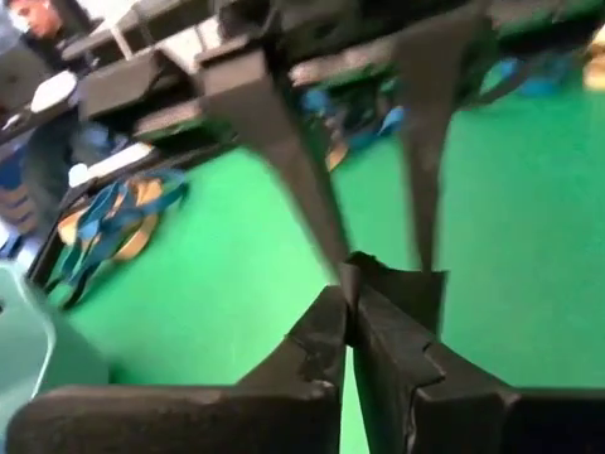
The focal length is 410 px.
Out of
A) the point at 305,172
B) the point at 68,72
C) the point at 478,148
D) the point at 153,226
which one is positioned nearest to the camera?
the point at 305,172

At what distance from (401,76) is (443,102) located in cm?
1.4

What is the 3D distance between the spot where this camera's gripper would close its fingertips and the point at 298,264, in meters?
0.245

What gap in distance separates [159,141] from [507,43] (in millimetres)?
142

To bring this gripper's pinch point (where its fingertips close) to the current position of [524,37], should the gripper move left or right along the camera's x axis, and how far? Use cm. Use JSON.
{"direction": "right", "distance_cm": 6.9}

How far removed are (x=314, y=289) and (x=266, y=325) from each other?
0.047 meters

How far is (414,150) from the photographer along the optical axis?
122mm

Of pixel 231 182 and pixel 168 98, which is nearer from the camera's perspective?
pixel 168 98

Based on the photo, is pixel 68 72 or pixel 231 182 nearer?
pixel 231 182

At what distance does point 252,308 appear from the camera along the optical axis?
34.1 centimetres

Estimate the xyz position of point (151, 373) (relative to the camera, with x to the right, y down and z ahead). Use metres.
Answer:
(-0.124, 0.121, 0.337)

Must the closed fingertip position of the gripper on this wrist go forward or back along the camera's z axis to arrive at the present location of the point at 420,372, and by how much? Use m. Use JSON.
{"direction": "back", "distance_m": 0.049}

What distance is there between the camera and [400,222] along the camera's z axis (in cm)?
33.6

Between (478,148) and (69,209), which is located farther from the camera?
(69,209)

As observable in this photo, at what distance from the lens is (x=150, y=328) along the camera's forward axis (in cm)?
37.6

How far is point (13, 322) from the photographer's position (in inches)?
13.44

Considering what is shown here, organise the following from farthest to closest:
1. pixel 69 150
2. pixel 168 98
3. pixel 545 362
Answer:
pixel 69 150 > pixel 545 362 > pixel 168 98

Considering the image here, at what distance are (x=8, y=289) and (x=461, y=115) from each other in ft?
1.398

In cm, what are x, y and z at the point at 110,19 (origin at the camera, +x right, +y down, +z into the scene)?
(-39.5, -42.7, 84.7)

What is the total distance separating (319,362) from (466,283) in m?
0.238

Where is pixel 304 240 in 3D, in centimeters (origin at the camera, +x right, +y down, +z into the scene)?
(0.2, 1.2, 37.1)

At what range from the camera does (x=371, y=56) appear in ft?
0.454

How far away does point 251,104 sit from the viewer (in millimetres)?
129

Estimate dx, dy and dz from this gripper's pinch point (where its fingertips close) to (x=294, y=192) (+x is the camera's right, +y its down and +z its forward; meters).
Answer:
(-0.016, -0.031, 0.024)

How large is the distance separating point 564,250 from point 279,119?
22.6 centimetres

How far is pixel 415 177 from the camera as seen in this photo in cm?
12.2

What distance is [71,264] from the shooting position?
1.630 ft
